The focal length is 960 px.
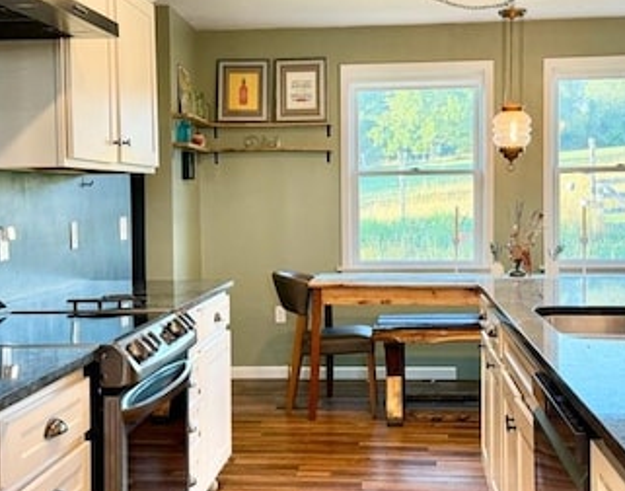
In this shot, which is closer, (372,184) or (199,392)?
(199,392)

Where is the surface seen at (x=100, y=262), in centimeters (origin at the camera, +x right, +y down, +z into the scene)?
(-100, 8, 446)

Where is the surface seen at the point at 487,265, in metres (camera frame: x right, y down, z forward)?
(1.19, 0.14, 6.59)

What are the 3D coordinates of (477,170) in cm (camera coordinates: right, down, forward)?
(111, -51, 657)

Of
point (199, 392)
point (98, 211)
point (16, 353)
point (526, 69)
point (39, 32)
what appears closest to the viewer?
point (16, 353)

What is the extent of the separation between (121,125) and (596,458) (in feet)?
8.22

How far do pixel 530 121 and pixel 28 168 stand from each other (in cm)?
399

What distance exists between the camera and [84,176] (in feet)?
13.9

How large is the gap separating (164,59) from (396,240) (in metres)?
2.02

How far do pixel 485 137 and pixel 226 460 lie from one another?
128 inches

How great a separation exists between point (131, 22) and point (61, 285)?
1092mm

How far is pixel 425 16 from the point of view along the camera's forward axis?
6.25m

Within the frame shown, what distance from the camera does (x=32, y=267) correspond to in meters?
3.56

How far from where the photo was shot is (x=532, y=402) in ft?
7.86

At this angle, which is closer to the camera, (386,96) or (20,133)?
(20,133)

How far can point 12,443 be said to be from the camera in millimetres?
1806

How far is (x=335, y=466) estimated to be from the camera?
4453 millimetres

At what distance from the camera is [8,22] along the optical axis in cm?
284

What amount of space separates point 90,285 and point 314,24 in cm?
303

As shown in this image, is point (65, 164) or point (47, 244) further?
point (47, 244)

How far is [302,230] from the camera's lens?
6.68m

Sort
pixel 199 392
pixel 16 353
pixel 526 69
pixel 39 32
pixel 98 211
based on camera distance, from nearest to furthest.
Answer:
pixel 16 353
pixel 39 32
pixel 199 392
pixel 98 211
pixel 526 69

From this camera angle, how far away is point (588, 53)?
6.45 metres
